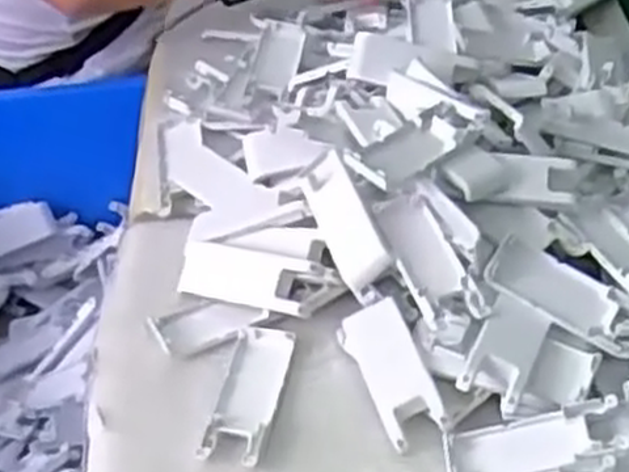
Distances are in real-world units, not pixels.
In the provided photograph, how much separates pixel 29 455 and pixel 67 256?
0.267m

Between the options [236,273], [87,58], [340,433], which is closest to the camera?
[340,433]

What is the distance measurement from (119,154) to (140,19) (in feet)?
0.507

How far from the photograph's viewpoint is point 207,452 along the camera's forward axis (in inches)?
23.13

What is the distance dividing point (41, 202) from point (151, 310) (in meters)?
0.414

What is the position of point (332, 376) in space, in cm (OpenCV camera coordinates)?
(1.2, 9.2, 63.9)

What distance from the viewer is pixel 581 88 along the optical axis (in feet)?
2.549

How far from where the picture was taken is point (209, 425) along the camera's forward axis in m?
0.601

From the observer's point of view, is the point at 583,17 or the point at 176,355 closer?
the point at 176,355

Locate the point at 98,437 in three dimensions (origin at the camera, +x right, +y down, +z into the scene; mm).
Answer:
(-135, 126, 621)

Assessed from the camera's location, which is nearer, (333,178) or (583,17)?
(333,178)

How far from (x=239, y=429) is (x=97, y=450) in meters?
0.090

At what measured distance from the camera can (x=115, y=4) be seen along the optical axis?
2.818ft

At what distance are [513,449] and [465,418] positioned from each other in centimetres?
3.5

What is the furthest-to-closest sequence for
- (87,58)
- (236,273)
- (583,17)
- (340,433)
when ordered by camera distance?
1. (87,58)
2. (583,17)
3. (236,273)
4. (340,433)

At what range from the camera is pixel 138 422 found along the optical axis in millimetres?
622

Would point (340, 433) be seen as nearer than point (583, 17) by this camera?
Yes

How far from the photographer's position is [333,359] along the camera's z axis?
648 millimetres

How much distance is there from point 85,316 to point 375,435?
0.443 metres

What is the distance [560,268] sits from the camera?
631 millimetres

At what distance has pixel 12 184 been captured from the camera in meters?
1.050

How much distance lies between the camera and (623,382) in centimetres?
59.8

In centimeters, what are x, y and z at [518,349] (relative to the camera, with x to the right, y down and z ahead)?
(12.7, 7.1, 60.6)
